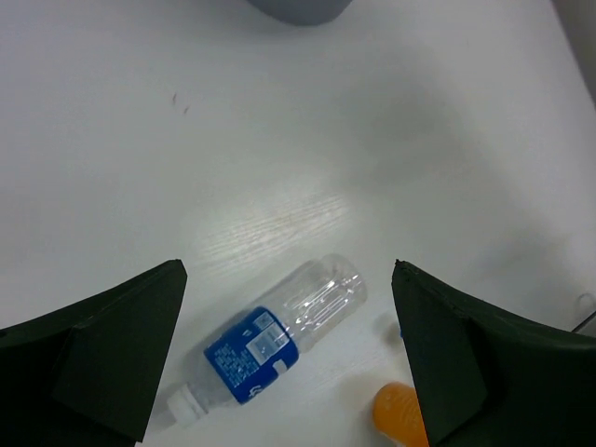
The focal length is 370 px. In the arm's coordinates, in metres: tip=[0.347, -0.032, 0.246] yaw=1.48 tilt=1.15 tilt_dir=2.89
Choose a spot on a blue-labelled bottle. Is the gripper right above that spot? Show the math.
Blue-labelled bottle: at (279, 340)
Spot straight below the gripper: (212, 297)
Error right in the picture ≈ 0.053 m
Error up in the picture ≈ -0.039 m
Picture right, in the arm's axes = (cos(yaw), sin(yaw)) = (cos(1.48), sin(1.48)) = (0.091, 0.996)
Picture up, in the arm's axes = (-sin(yaw), cos(yaw)) = (-0.996, 0.091)
Move = error right · picture right + error up · picture up = 0.053 · (0.091, 0.996) + (-0.039) · (-0.996, 0.091) = (0.044, 0.049) m
New position = tip + move = (0.347, -0.032) + (0.044, 0.049) = (0.391, 0.017) m
Distance to move = √(0.044² + 0.049²) = 0.066 m
Lined up (within 0.02 m)? 0.066 ≥ 0.02, so no
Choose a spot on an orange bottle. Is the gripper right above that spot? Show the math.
Orange bottle: at (400, 409)
Spot straight below the gripper: (212, 297)
Error right in the picture ≈ 0.192 m
Error up in the picture ≈ -0.113 m
Picture right, in the arm's axes = (cos(yaw), sin(yaw)) = (cos(1.48), sin(1.48)) = (0.091, 0.996)
Picture up, in the arm's axes = (-sin(yaw), cos(yaw)) = (-0.996, 0.091)
Move = error right · picture right + error up · picture up = 0.192 · (0.091, 0.996) + (-0.113) · (-0.996, 0.091) = (0.130, 0.181) m
New position = tip + move = (0.347, -0.032) + (0.130, 0.181) = (0.477, 0.149) m
Distance to move = √(0.130² + 0.181²) = 0.223 m
Lined up (within 0.02 m)? 0.223 ≥ 0.02, so no
